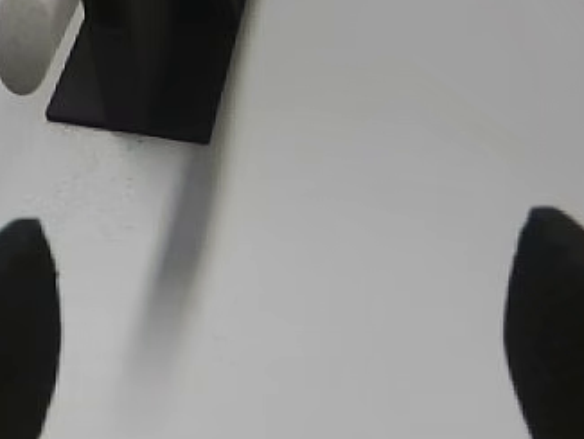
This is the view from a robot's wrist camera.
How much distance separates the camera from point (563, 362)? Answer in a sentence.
From the lens, point (563, 362) is about 10.5 cm away.
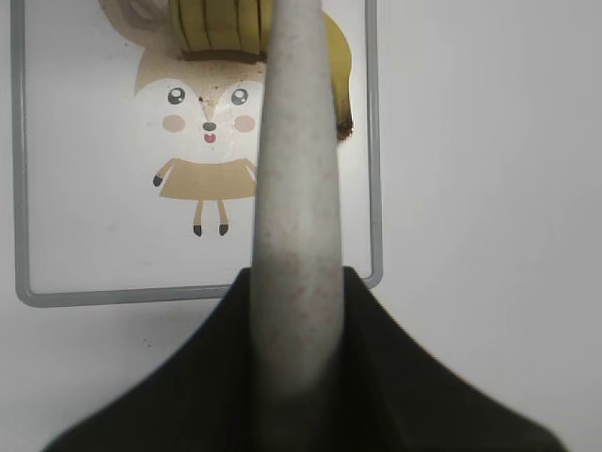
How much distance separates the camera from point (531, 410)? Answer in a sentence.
From the lens, point (531, 410) is about 31.9 cm away.
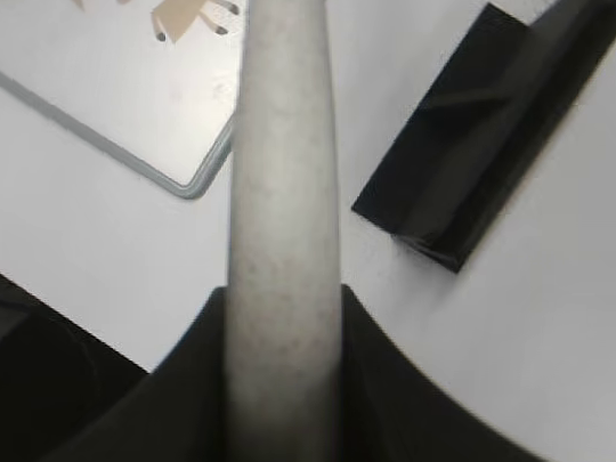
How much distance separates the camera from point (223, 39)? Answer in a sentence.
From the lens, point (223, 39) is about 35.8 cm away.
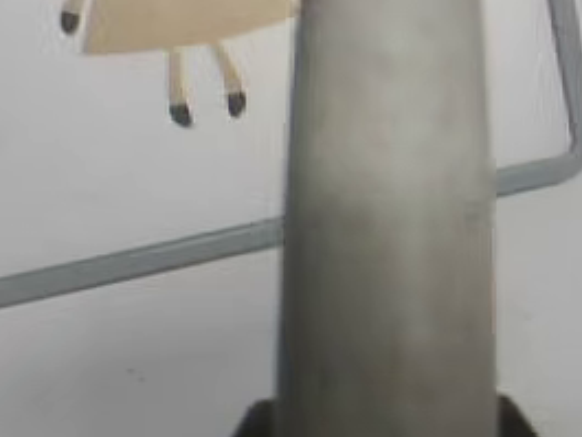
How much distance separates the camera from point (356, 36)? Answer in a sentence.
From the lens, point (356, 36) is about 9.6 cm away.
